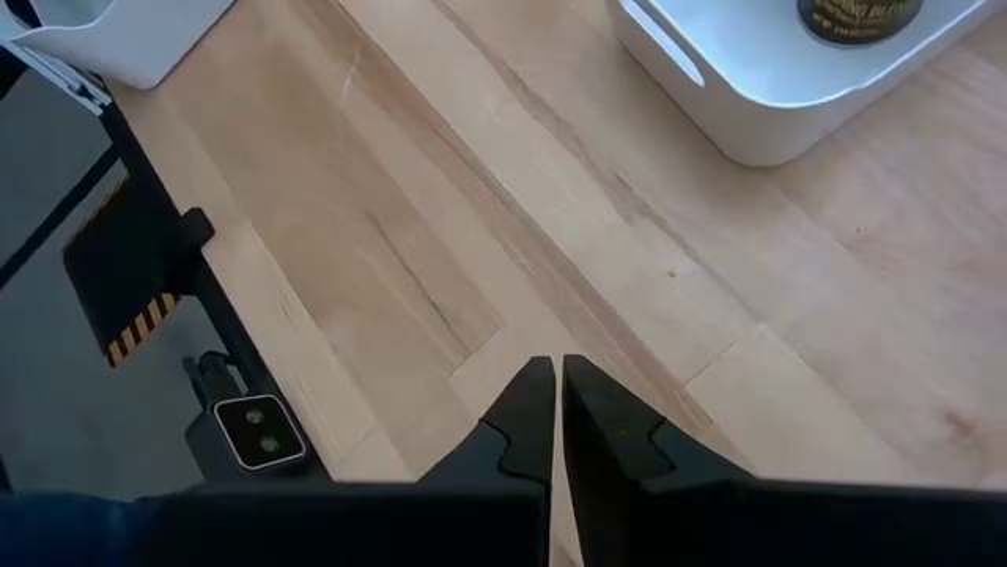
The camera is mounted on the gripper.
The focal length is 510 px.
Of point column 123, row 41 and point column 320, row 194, point column 320, row 194 is lower.
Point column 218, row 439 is 5.1 cm above the table.
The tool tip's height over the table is 14.9 cm.
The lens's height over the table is 25.7 cm.
